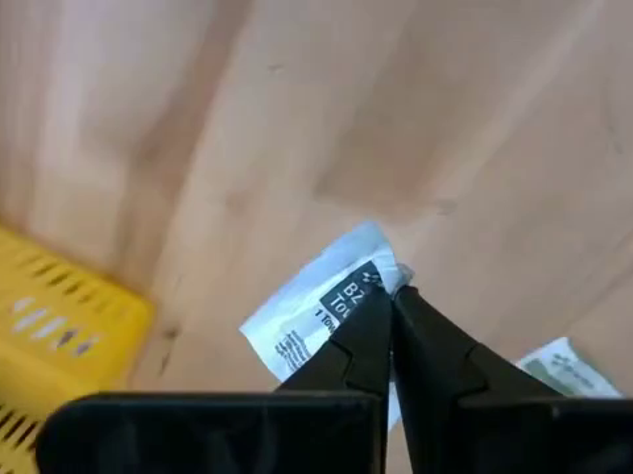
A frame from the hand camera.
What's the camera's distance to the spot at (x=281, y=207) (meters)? 0.165
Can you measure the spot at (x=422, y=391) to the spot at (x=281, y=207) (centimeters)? 10.4
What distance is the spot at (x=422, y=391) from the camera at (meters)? 0.075
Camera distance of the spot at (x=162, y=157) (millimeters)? 168
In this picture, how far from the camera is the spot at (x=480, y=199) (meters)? 0.144
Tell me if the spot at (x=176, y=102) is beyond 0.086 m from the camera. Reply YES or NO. YES
